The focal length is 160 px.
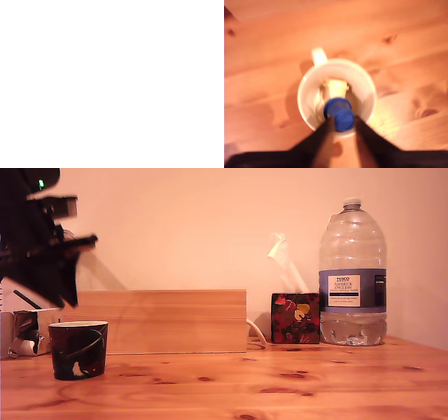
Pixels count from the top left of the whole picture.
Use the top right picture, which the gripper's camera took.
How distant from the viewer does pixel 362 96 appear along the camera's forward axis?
19.8 cm

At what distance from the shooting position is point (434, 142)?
0.783 ft

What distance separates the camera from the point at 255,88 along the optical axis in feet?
0.769

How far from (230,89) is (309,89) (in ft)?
0.416

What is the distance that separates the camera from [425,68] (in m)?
0.258

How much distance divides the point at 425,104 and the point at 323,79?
16.5 cm

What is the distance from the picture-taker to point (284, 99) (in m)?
0.234

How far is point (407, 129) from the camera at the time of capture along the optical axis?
9.41 inches

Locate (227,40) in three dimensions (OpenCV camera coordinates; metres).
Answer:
(-0.169, -0.069, 0.244)

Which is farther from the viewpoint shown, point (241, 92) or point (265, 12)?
point (265, 12)

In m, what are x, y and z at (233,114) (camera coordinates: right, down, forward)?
(-0.148, 0.041, 0.226)

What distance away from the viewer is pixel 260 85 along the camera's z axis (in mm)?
236

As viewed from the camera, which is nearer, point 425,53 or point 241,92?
point 241,92

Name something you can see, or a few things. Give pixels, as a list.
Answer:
- blue coffee capsule [339,114]

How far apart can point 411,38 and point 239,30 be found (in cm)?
27.8

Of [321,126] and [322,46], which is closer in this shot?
[321,126]

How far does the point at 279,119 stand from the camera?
0.229 metres
